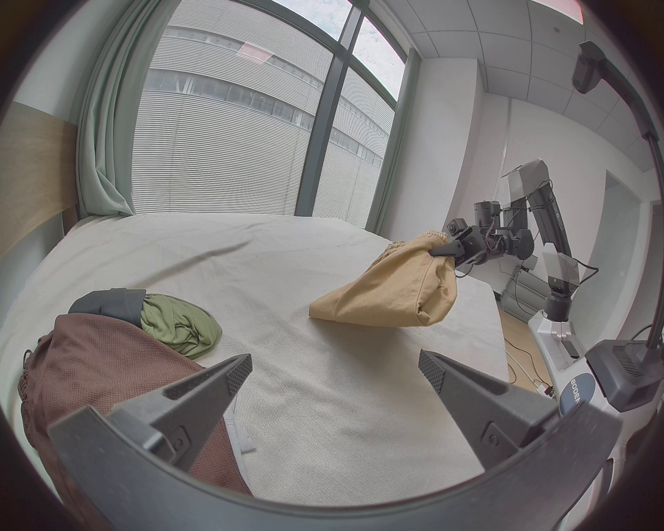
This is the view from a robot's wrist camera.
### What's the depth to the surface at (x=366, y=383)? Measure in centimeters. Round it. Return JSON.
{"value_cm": 24}

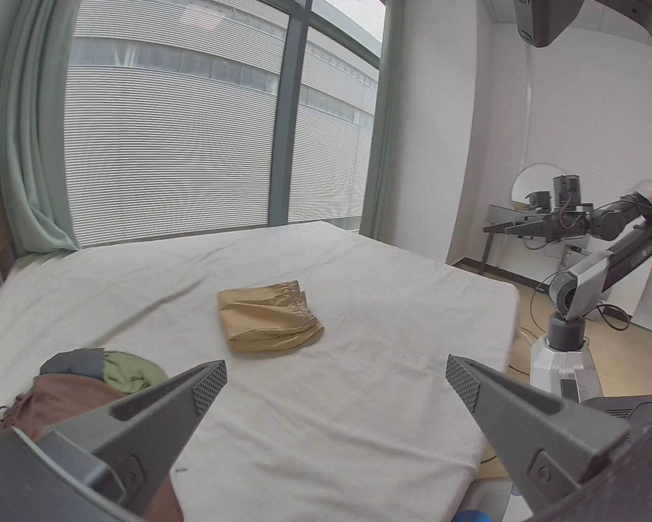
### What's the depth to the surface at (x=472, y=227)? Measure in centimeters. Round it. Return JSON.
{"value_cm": 234}

